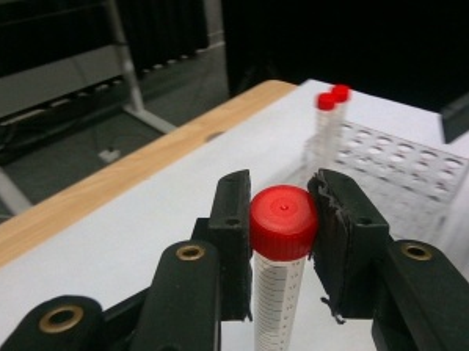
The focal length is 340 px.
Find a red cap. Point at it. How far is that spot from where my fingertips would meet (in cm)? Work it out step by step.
Where the fingertips would meet: pixel (280, 211), depth: about 11.4 cm
Red cap: pixel (284, 215), depth: about 9.2 cm
Forward = object depth - fingertip depth = 9.2 - 11.4 = -2.2 cm
Right of the fingertips: about -0.1 cm
Down from the fingertips: about 0.0 cm
Distance = sqrt(forward^2 + right^2 + down^2) = sqrt((-2.2)^2 + (-0.1)^2 + 0.0^2) = 2.2 cm
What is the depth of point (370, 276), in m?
0.076
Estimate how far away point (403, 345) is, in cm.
6.7
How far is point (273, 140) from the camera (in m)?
0.513
